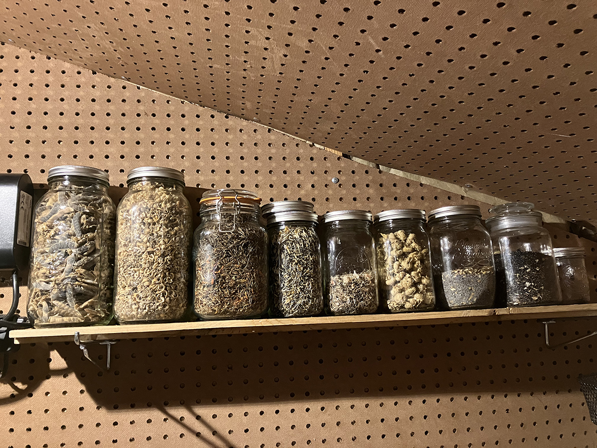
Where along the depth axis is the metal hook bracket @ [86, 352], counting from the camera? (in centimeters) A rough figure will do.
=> 80 centimeters
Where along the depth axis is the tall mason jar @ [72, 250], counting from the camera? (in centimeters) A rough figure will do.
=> 76 centimeters
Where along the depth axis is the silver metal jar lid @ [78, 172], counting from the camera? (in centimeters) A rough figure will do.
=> 82 centimeters
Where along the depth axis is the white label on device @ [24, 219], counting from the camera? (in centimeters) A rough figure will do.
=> 85 centimeters
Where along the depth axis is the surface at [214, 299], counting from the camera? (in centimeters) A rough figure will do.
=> 77 centimeters
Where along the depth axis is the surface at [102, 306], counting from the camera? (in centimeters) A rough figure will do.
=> 78 centimeters
